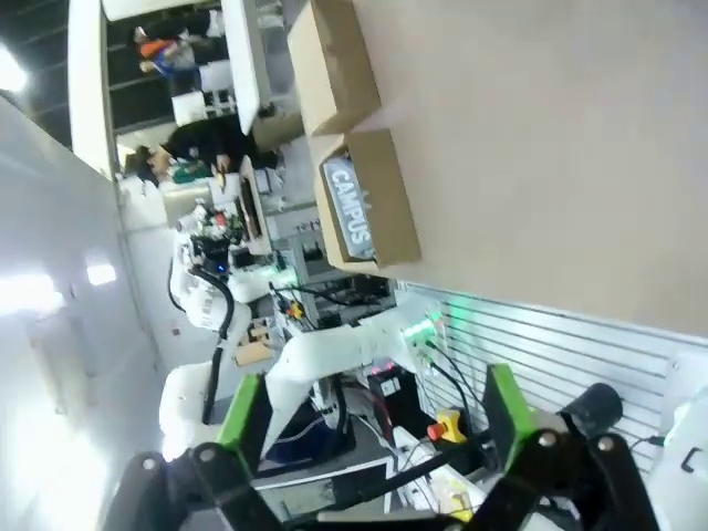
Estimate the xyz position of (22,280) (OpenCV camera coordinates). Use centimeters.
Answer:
(-227.1, 4.3, 205.9)

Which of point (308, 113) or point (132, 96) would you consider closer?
point (308, 113)

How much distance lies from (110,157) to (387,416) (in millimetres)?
5275

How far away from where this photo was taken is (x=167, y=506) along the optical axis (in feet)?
0.274

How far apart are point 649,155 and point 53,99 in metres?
6.597

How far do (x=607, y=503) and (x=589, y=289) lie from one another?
35.7 centimetres

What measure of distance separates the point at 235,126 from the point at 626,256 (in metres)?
2.513

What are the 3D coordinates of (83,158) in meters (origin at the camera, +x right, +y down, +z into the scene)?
(-3.954, -1.687, 4.716)

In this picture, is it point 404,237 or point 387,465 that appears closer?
point 404,237

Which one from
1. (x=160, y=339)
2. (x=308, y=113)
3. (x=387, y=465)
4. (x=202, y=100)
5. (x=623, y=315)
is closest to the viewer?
(x=623, y=315)

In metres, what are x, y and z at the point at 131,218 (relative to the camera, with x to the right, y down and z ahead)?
(-3.426, -0.856, 5.428)

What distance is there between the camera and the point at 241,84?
186.0 cm

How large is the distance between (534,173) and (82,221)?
15.004 ft

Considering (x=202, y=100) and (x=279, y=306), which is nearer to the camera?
(x=279, y=306)

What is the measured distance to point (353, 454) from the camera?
3289mm

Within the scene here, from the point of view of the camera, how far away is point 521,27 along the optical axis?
0.347 m

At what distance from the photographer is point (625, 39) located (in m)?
0.246

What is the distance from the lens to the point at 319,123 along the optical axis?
0.732m

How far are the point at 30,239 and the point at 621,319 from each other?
3362 mm

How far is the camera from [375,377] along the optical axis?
7.971 feet

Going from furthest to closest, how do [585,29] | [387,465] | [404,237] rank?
[387,465] > [404,237] > [585,29]

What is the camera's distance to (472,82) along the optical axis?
44.7 cm

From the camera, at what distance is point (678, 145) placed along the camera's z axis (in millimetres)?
238
